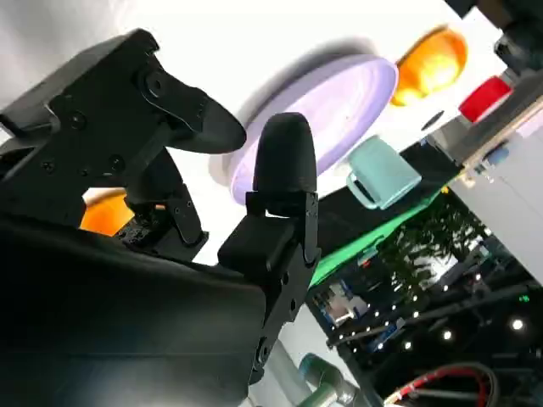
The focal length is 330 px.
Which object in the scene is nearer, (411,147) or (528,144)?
(411,147)

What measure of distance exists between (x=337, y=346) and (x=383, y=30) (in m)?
0.75

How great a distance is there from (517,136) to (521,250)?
3.214ft

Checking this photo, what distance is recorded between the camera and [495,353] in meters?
3.41

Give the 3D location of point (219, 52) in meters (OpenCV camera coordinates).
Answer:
(-0.031, -0.092, 0.196)

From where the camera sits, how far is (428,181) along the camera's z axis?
112.8 centimetres

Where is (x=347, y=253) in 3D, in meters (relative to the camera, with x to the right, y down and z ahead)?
(0.237, 0.149, 1.045)

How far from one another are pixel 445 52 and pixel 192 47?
0.898 feet

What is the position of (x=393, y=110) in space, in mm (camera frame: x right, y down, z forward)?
(173, -137, 471)

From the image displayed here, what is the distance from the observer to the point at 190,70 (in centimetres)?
19.5

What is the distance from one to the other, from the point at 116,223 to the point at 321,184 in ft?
1.25

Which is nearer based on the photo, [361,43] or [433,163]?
[361,43]

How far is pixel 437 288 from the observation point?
366.2 cm

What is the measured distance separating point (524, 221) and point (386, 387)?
265.0 centimetres

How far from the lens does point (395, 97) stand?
0.36m

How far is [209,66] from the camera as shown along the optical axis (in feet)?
0.66

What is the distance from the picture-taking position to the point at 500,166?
2281 millimetres

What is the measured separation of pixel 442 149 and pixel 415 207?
292mm

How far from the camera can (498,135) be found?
182.0cm

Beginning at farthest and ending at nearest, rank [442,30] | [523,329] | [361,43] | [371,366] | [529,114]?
[371,366] > [523,329] > [529,114] > [442,30] > [361,43]

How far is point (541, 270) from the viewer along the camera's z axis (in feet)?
8.14

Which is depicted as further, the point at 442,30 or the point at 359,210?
the point at 359,210

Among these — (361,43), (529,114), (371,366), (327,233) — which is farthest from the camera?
(371,366)
